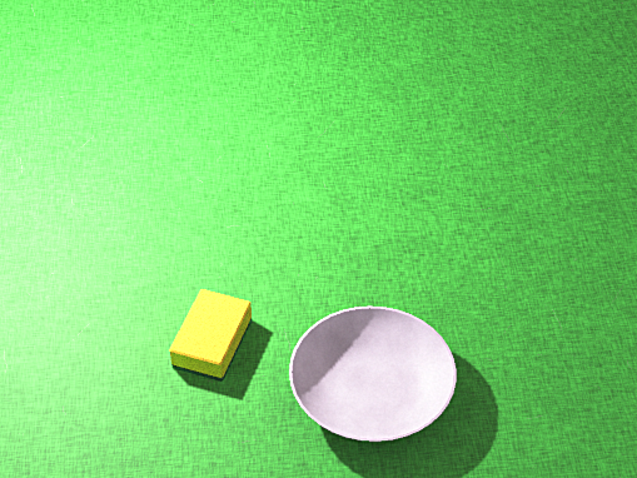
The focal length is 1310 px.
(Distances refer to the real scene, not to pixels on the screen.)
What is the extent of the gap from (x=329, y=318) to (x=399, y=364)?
0.10 meters

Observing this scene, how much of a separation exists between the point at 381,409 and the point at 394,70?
23.04 inches

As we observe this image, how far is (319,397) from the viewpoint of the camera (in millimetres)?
1467

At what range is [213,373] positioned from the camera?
1484mm

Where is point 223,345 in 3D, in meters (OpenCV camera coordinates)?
(-0.107, 0.121, 1.483)

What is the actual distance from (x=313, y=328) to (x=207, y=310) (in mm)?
126

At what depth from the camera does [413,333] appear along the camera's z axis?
59.44 inches

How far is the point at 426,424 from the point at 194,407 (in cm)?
26.1

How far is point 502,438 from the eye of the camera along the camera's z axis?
144.0cm

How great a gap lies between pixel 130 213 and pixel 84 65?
300 mm

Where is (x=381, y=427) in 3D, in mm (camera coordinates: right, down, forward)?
(69, 207, 1443)

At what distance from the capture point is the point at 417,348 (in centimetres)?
150.5

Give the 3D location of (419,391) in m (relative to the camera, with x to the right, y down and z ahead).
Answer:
(0.114, 0.171, 1.476)

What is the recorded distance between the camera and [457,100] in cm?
181.5

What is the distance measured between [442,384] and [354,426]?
0.358 feet

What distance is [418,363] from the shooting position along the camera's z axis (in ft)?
4.91

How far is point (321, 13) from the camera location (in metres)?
1.94

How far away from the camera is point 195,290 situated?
1.58 meters
